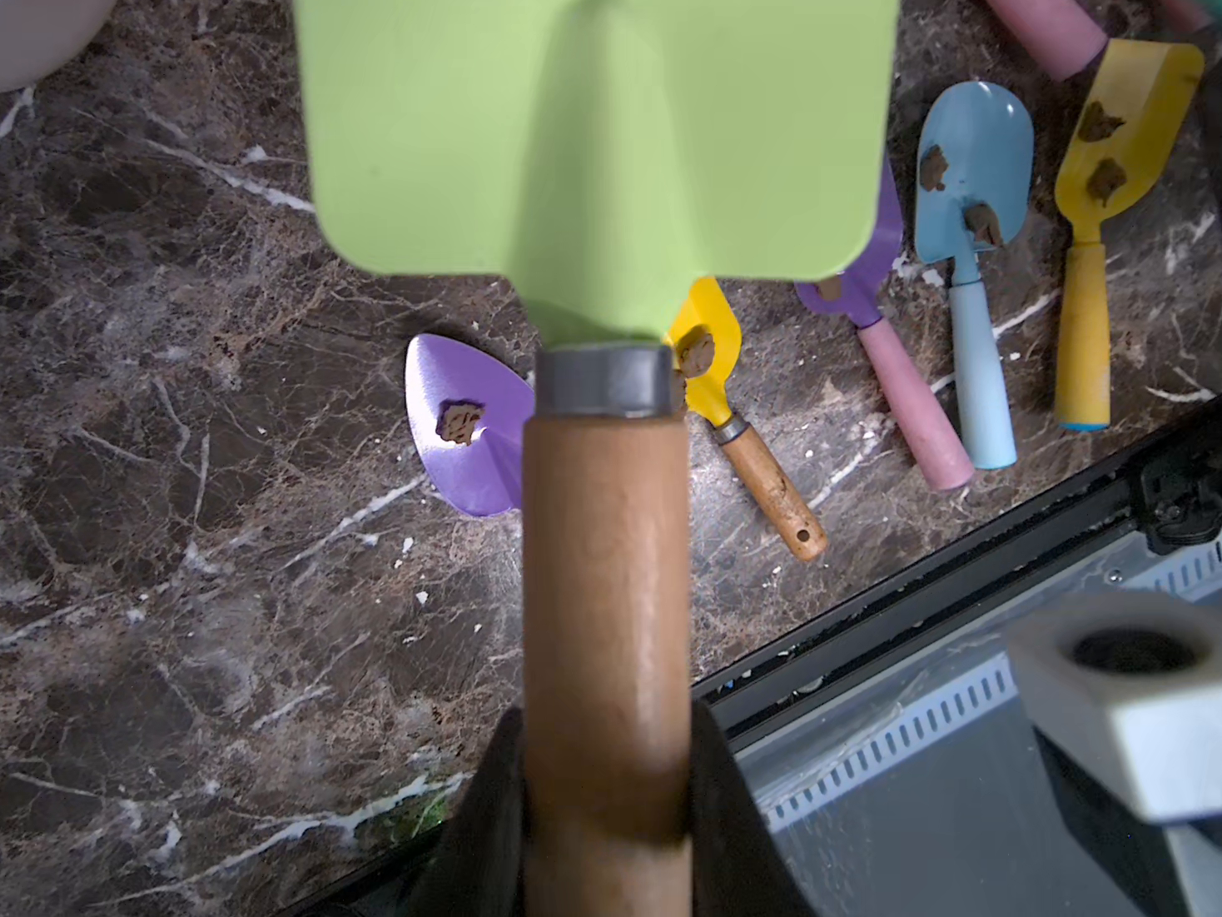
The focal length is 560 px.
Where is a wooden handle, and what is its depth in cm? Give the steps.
Position in the image: (604, 469)
Edge pixels: (523, 671), (688, 670)
Size in pixels = sqrt((688 - 523)^2 + (671 - 670)^2) = 165 px
Actual size: about 2.1 cm
Depth = focal length * actual size / size in pixels = 560 * 2.1 / 165 = 7.1 cm
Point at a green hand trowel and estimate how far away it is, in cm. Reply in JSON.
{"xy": [593, 107], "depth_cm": 6.7}
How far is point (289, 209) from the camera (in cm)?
27.3
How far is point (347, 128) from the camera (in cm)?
6.7
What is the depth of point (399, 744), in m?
0.332
